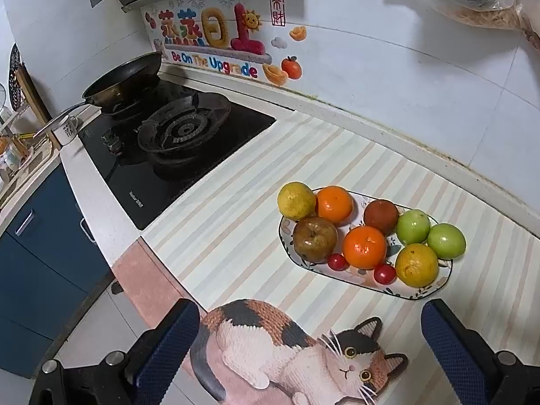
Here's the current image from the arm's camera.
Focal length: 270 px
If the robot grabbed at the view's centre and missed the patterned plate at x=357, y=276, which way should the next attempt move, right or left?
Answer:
right
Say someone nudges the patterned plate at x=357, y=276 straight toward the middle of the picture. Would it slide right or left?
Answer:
left
